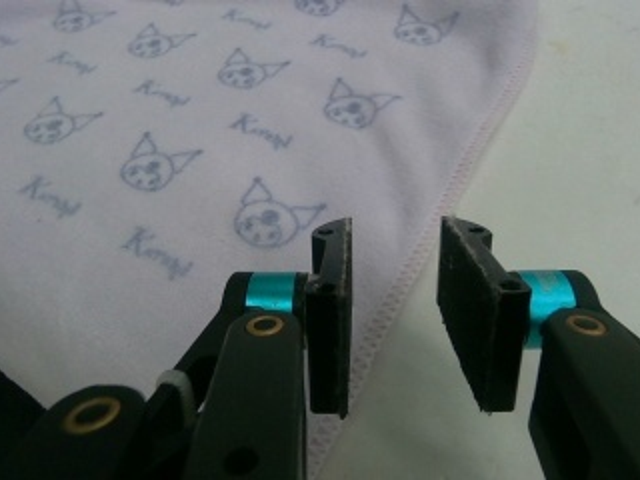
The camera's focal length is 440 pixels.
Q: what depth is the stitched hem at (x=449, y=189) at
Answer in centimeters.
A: 14.7 centimeters
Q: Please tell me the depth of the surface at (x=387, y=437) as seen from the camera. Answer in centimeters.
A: 11.2 centimeters
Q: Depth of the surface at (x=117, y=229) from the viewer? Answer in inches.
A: 5.8 inches
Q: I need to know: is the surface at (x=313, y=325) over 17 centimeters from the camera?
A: No
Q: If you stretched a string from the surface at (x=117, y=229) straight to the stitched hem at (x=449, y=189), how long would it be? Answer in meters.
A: 0.111 meters
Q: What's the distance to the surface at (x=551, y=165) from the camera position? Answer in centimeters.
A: 14.8 centimeters
